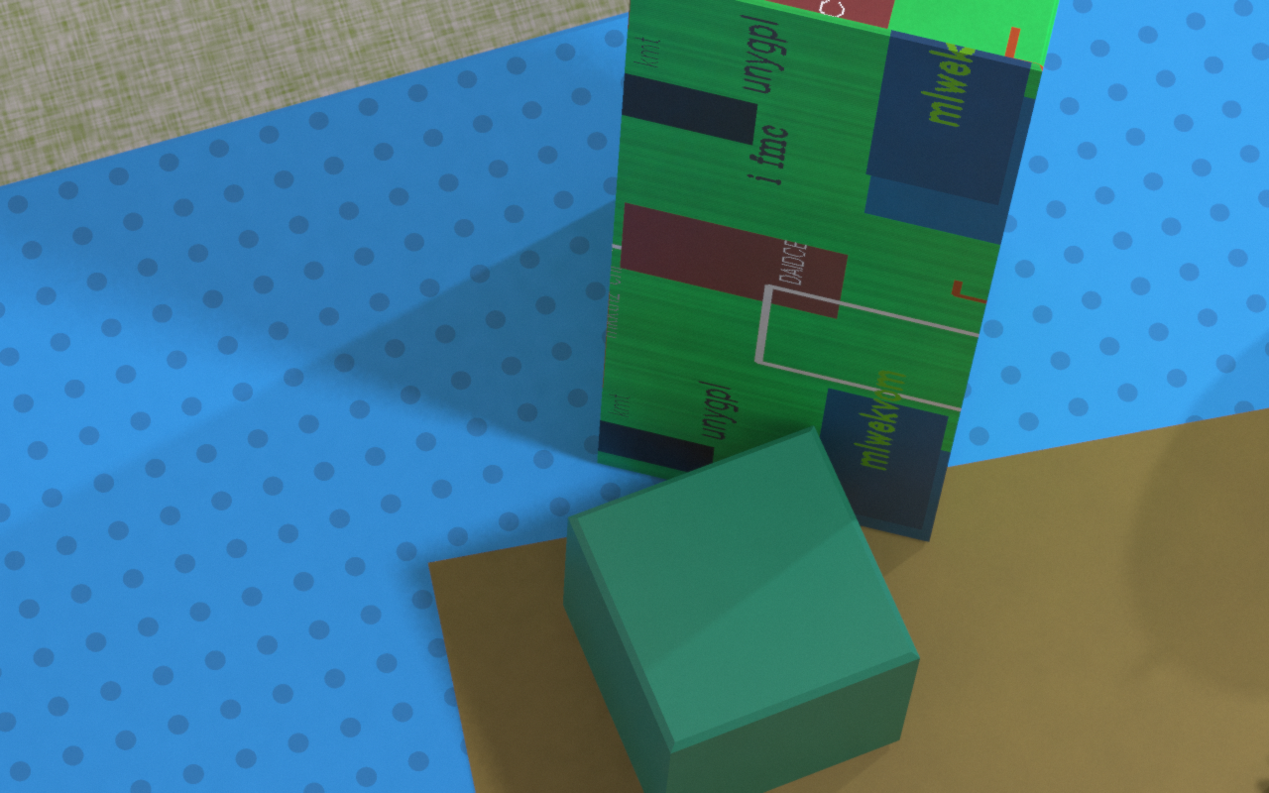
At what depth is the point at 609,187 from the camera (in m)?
1.085

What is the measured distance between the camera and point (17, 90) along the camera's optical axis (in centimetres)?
188.3

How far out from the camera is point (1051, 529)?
1058mm

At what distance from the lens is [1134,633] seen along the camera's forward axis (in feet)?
3.446

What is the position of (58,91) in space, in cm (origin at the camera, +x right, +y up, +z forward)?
(-21.1, 11.2, 188.4)

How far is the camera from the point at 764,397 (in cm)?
100.7

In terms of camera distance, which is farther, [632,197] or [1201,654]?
[1201,654]

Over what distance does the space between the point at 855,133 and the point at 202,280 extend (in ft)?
0.736

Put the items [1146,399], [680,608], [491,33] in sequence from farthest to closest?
[491,33]
[1146,399]
[680,608]

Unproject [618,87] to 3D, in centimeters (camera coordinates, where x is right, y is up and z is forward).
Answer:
(-0.3, 6.6, 109.4)

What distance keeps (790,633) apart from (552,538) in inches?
3.13

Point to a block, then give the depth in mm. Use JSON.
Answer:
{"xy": [739, 623], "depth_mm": 993}

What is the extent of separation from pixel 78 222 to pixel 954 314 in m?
0.218

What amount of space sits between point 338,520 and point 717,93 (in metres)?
0.197

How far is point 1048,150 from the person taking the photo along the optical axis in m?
1.092

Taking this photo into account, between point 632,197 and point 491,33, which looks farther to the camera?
point 491,33

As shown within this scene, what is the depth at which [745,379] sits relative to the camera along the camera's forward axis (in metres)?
1.001

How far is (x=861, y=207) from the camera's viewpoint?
0.918 meters
